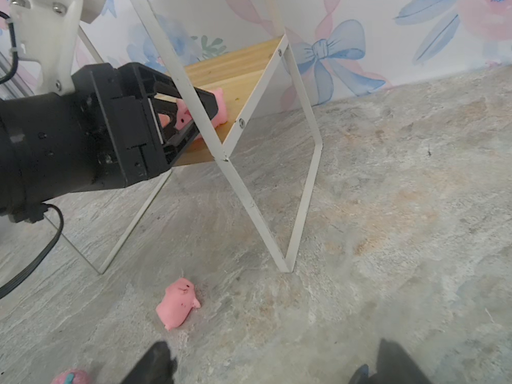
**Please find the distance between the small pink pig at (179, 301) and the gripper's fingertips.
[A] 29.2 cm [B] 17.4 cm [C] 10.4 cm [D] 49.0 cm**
A

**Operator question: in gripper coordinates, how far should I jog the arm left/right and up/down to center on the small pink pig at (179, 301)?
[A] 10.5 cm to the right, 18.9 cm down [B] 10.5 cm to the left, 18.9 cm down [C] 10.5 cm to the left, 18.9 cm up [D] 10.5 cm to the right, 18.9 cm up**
B

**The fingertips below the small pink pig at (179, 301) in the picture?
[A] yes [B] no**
A

